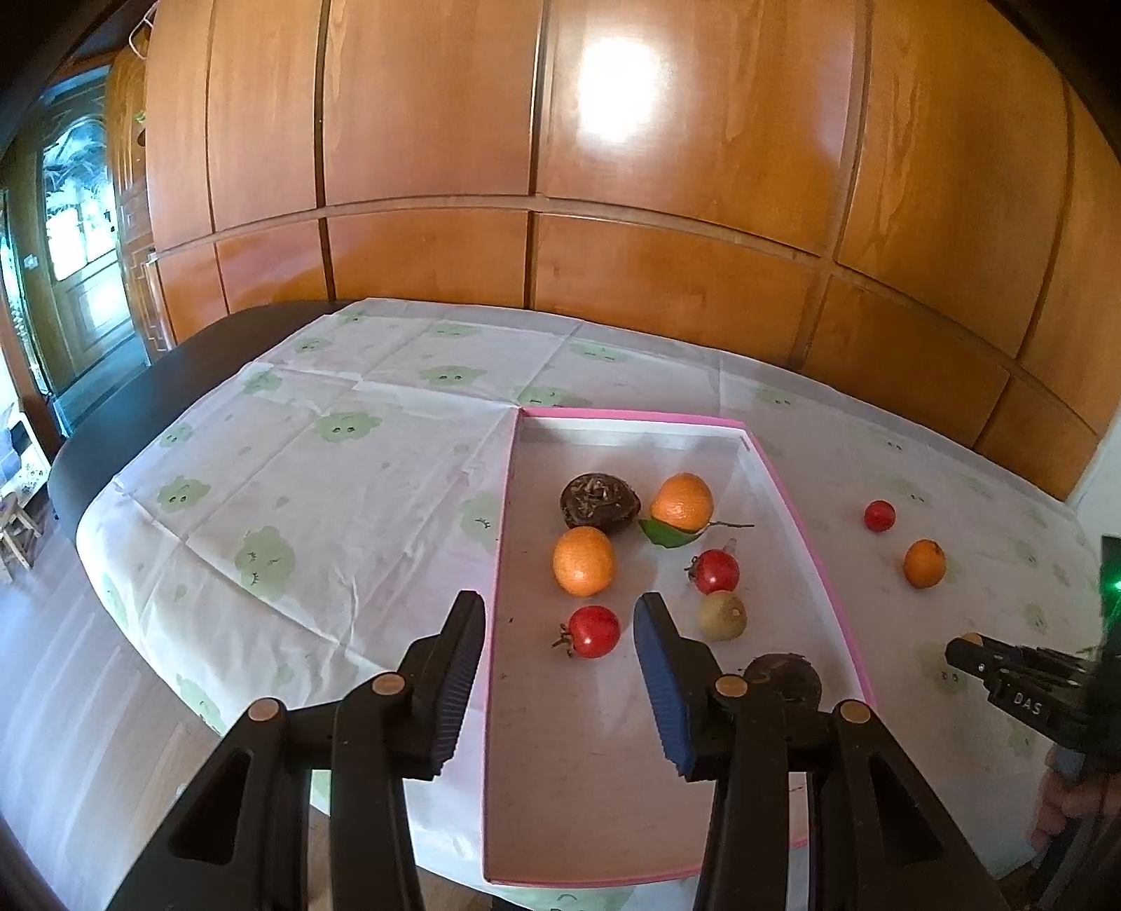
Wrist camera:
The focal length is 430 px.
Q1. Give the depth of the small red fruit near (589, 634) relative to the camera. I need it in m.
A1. 0.197 m.

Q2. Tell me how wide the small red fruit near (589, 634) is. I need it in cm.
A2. 2.6 cm.

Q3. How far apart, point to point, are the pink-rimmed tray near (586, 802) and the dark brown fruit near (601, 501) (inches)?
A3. 6.6 in.

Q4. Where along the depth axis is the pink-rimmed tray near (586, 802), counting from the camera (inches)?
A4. 6.0 in.

